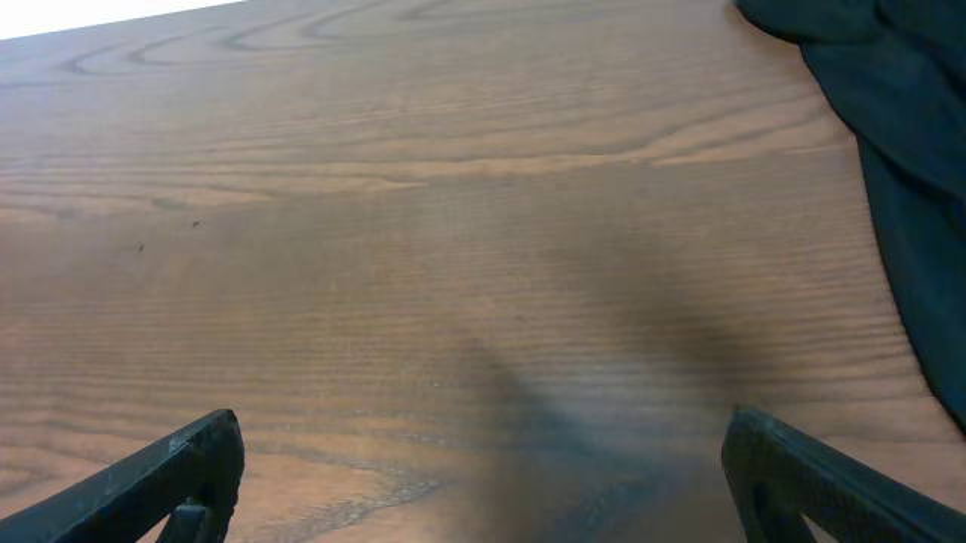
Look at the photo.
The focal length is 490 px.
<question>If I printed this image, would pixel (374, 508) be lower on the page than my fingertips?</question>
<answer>Yes.</answer>
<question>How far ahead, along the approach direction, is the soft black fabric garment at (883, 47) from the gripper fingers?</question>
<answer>Roughly 10 inches.</answer>
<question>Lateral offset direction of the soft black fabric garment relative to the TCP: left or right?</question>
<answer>Right.</answer>
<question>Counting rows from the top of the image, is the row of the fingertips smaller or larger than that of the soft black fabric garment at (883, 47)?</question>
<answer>Larger.</answer>
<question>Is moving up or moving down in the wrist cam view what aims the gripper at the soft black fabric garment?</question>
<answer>Up.</answer>
